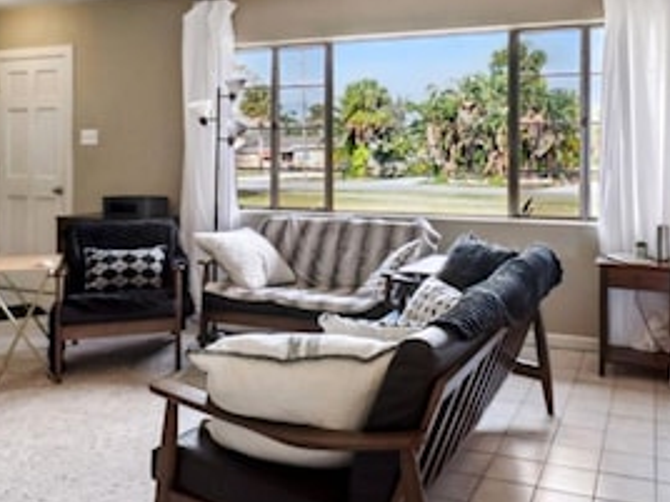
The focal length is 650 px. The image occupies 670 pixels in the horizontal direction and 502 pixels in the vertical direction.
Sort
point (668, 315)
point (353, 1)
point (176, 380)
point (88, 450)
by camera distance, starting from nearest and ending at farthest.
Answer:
point (176, 380), point (88, 450), point (668, 315), point (353, 1)

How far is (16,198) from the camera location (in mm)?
6343

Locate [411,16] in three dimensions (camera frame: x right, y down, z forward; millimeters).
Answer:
(567, -1724, 4489)

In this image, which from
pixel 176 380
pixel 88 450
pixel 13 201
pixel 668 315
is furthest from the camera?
pixel 13 201

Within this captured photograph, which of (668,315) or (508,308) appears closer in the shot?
(508,308)

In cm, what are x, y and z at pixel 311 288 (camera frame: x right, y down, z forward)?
(-13, 22, 441)

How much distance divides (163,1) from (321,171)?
2.02 metres

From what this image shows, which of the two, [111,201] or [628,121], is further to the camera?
[111,201]

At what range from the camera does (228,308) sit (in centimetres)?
422

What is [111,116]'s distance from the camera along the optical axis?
577 centimetres

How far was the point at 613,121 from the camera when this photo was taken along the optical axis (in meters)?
3.83

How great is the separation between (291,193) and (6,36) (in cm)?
325

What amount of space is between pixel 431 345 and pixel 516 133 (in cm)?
307

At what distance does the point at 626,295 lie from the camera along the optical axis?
154 inches

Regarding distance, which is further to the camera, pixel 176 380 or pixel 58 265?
pixel 58 265

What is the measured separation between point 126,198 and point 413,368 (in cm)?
403

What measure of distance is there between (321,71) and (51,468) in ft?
10.6

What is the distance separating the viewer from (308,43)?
4977mm

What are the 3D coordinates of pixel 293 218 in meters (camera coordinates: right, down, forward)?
(-0.27, -0.26, 4.73)

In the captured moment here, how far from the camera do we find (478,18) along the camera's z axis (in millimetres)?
4269

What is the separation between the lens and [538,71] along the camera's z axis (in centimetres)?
421

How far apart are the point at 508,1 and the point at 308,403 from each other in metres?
3.47

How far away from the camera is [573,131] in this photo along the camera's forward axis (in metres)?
4.16
